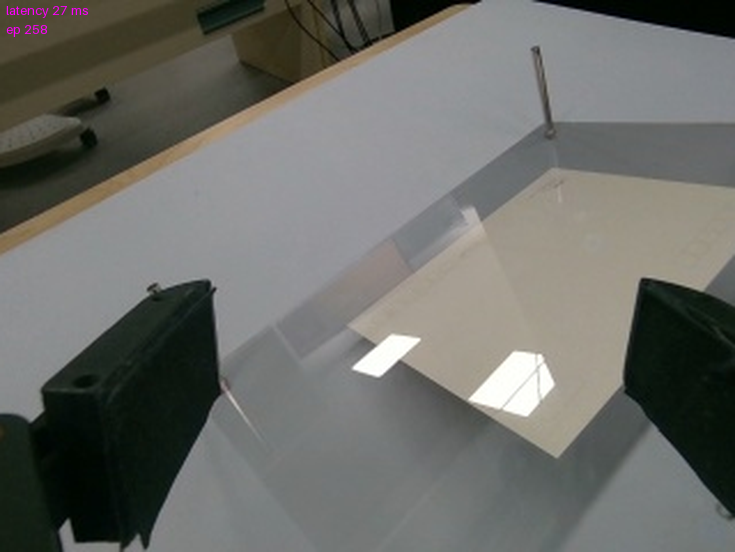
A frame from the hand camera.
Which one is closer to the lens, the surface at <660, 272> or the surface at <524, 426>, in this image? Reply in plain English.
Looking at the surface at <660, 272> and the surface at <524, 426>, the camera sits closer to the surface at <524, 426>.

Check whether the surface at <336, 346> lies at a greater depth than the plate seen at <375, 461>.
Yes.

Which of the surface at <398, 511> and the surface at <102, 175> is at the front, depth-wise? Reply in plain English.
Measured from the camera, the closer of the surface at <398, 511> and the surface at <102, 175> is the surface at <398, 511>.

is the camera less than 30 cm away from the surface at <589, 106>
No.

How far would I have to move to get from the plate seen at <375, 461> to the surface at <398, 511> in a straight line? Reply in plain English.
The plate seen at <375, 461> and the surface at <398, 511> sit about 2.5 cm from each other.

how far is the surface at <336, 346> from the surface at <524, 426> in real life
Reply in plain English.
A straight line from the surface at <524, 426> to the surface at <336, 346> would be 10.7 cm long.

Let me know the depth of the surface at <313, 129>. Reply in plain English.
The camera sees the surface at <313, 129> at a depth of 44.0 cm.

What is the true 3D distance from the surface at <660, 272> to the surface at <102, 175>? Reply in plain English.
The vector from the surface at <660, 272> to the surface at <102, 175> has a length of 164.4 cm.

